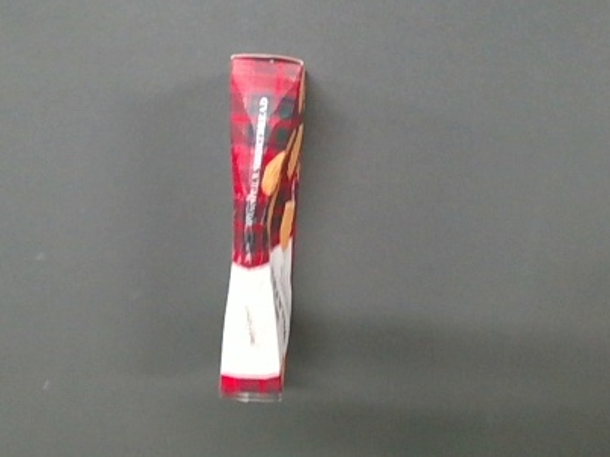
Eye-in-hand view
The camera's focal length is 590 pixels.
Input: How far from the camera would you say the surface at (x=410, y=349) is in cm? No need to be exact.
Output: 48 cm.
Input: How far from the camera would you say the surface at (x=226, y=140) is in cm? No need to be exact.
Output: 45 cm.
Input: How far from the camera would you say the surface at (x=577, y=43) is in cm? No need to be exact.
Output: 44 cm.
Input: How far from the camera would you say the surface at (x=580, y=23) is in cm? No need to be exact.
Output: 44 cm.
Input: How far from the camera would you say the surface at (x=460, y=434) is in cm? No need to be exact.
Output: 50 cm.
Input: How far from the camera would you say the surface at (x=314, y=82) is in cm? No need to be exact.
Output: 44 cm.
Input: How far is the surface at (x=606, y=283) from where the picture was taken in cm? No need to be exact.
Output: 47 cm.
